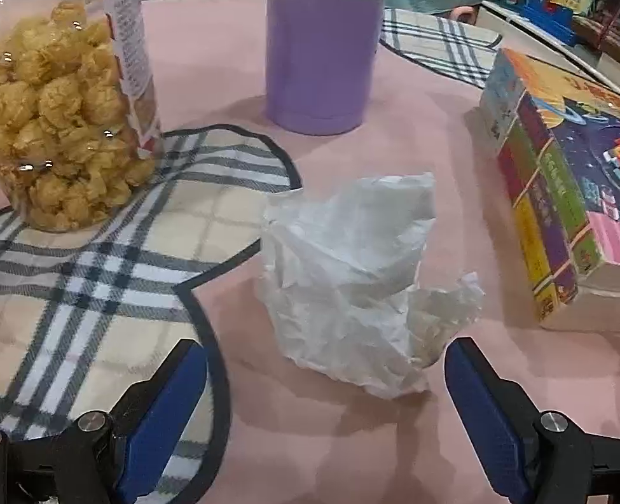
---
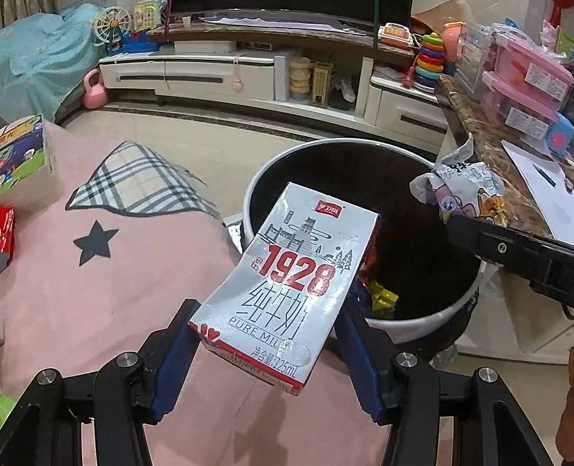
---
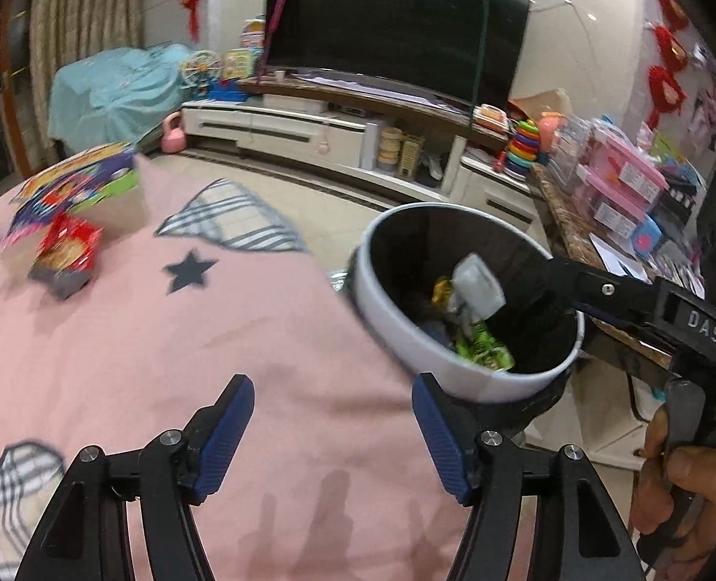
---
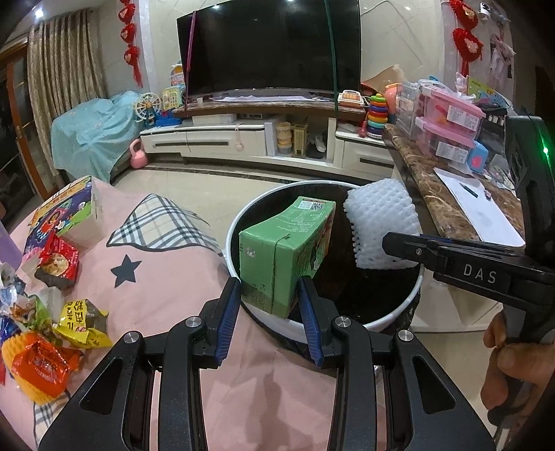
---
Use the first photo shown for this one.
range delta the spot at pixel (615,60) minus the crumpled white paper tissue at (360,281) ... 80.6 cm
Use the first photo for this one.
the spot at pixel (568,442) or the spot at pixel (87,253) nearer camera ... the spot at pixel (568,442)
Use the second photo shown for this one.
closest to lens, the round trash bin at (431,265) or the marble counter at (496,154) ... the round trash bin
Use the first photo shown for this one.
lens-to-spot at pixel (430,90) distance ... 26.2 cm
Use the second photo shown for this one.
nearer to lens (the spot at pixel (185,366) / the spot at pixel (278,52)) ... the spot at pixel (185,366)
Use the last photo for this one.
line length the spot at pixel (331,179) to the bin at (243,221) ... 109.0 cm
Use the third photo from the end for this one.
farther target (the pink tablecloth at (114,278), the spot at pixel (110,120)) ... the spot at pixel (110,120)
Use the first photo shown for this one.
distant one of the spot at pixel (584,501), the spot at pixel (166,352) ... the spot at pixel (166,352)
